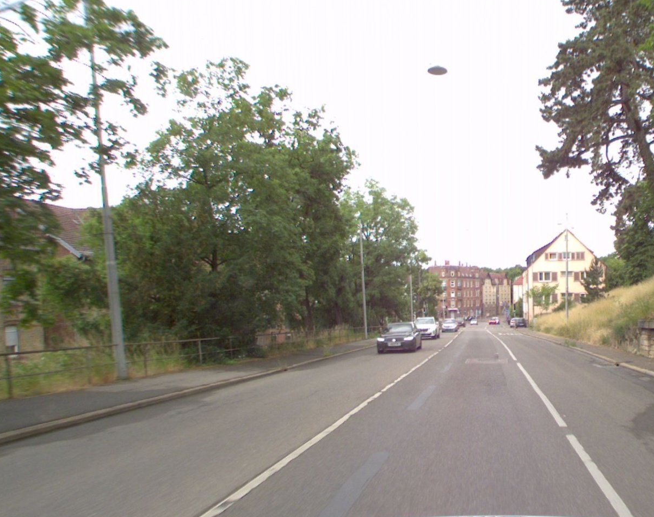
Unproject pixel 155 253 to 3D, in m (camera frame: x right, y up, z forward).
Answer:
(-4.96, 0.06, 18.67)

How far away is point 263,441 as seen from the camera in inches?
280

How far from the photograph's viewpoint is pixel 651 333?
1562cm

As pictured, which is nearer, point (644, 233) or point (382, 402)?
point (382, 402)

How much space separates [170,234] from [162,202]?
160 centimetres

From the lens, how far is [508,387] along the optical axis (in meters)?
10.6

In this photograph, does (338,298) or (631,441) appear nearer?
(631,441)

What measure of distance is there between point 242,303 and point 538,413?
14.6 metres

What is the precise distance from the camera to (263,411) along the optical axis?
9.70 meters

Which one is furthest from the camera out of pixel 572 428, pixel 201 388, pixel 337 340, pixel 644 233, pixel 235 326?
pixel 644 233

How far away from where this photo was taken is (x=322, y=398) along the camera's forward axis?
1069 centimetres

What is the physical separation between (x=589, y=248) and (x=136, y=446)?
6939 centimetres

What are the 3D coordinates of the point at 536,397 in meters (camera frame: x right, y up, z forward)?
(3.80, -2.50, 8.93)

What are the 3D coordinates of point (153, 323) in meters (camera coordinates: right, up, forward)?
(-4.88, -2.03, 17.86)

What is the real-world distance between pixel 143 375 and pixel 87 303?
501cm

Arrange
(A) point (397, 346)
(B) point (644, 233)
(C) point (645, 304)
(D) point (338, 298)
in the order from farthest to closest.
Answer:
(B) point (644, 233) → (D) point (338, 298) → (A) point (397, 346) → (C) point (645, 304)

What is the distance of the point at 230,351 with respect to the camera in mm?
21493

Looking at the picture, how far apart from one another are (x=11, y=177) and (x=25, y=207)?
0.99 metres

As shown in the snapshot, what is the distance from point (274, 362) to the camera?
19771 millimetres

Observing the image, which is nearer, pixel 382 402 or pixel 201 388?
pixel 382 402

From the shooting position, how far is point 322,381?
13.8m

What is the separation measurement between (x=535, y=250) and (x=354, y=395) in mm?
66300

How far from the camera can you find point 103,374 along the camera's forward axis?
47.5 ft
